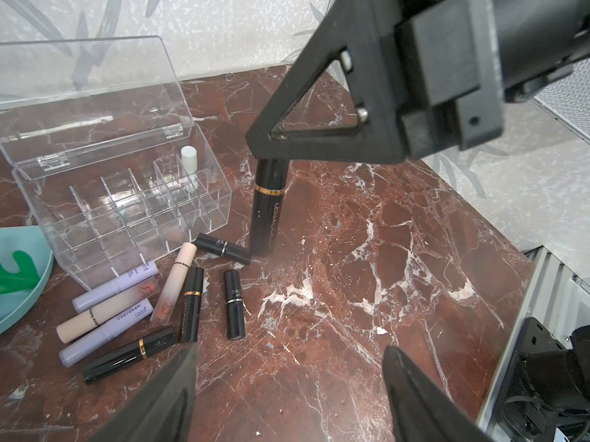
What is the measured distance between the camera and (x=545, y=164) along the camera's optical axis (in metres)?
0.52

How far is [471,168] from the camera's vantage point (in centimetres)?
61.3

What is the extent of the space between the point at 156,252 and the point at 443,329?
42.4cm

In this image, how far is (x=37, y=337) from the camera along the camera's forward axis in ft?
0.77

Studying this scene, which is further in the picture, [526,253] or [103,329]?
[526,253]

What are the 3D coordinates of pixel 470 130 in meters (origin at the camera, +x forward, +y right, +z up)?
(0.087, 0.060, 0.029)

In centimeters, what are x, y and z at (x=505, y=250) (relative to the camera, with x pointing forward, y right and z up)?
(52.8, 43.6, -5.6)

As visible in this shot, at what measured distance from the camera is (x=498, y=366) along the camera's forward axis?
37.9 cm

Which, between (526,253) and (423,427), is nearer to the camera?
(423,427)

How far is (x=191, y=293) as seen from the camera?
0.28 meters

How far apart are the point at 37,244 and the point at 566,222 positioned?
0.89m

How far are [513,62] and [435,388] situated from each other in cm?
11.5

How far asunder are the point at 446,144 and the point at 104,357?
1.026ft

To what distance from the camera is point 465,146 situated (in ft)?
0.29

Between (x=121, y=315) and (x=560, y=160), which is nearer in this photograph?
(x=121, y=315)

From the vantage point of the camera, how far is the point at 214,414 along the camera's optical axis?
9.79 inches

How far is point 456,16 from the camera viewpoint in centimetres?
7.5

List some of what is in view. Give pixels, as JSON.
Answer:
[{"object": "clear organizer", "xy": [128, 214]}]
